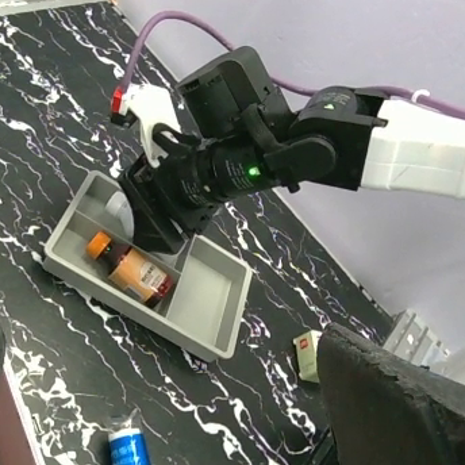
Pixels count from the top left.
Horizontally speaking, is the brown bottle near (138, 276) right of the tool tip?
no
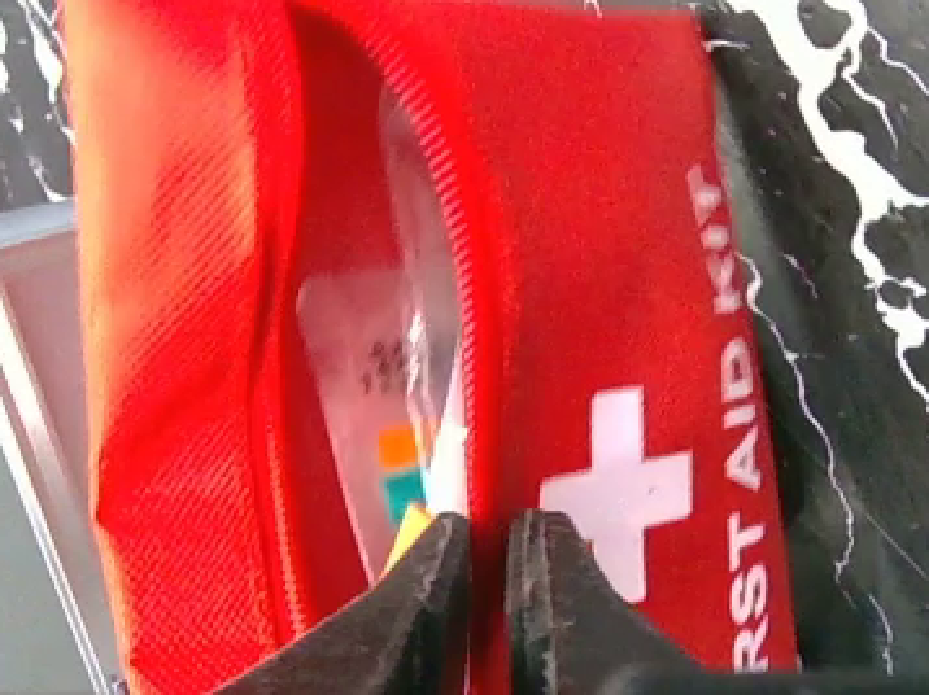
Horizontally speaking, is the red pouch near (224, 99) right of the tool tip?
no
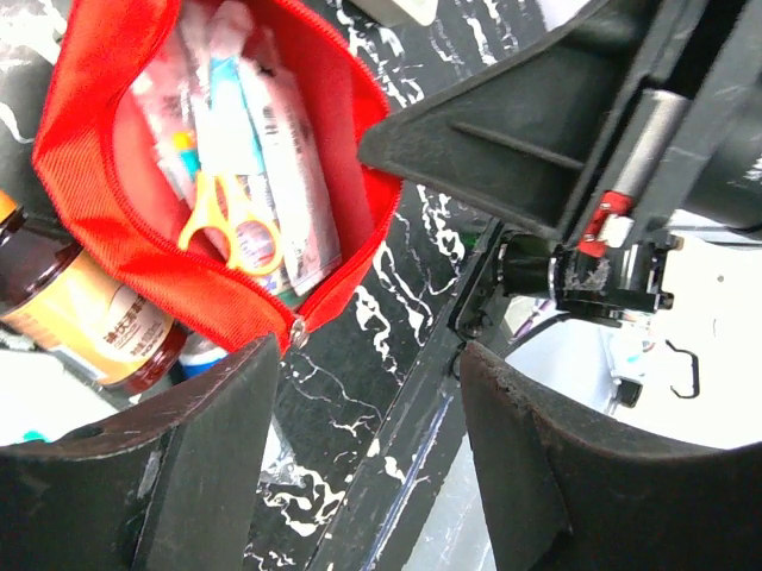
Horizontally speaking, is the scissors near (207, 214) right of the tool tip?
no
